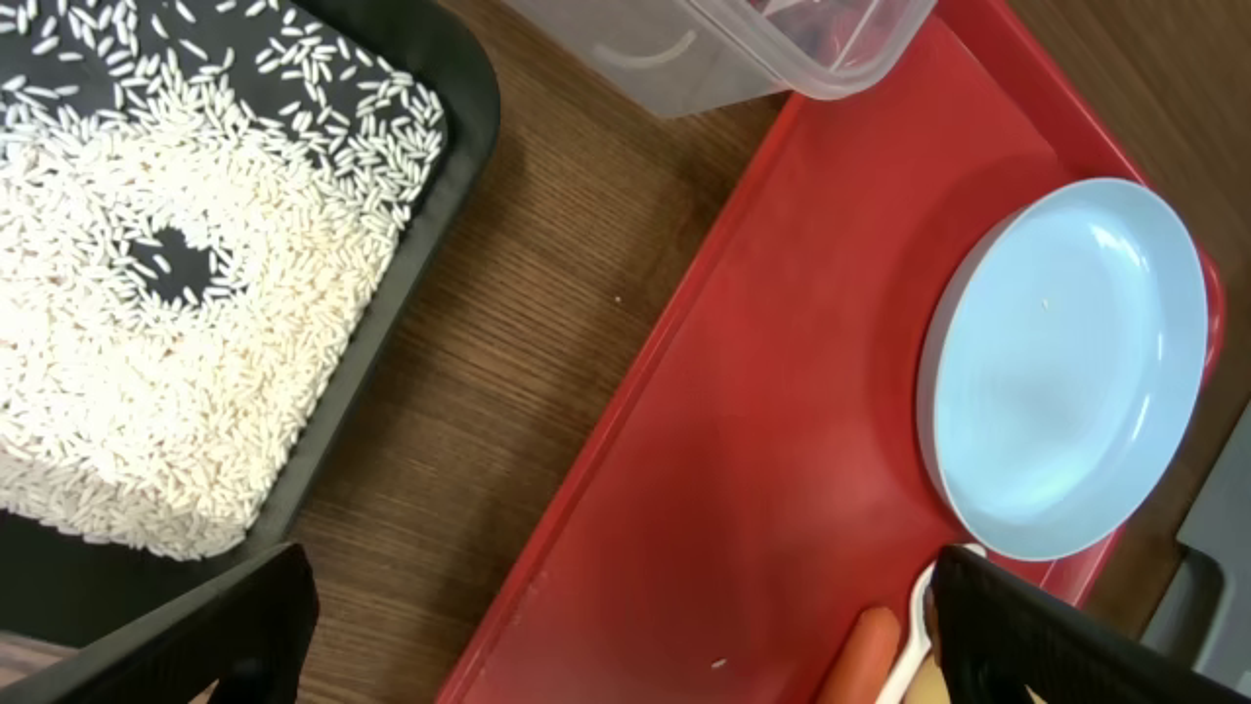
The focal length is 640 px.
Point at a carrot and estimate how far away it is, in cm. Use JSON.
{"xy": [866, 656], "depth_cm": 28.6}
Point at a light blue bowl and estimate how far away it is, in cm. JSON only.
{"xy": [1066, 343], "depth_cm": 32.0}
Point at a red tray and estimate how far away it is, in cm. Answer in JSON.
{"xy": [749, 519], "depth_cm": 27.1}
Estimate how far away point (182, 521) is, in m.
0.192
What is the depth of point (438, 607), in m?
0.231
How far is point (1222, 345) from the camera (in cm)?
37.7
